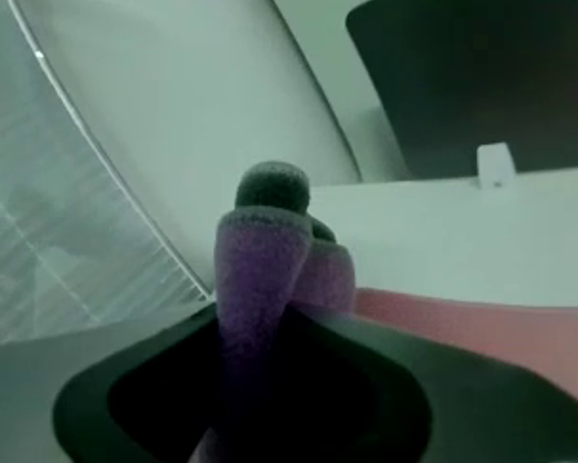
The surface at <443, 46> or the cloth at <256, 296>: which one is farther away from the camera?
surface at <443, 46>
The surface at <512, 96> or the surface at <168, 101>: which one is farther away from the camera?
surface at <168, 101>
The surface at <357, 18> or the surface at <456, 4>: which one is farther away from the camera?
surface at <357, 18>
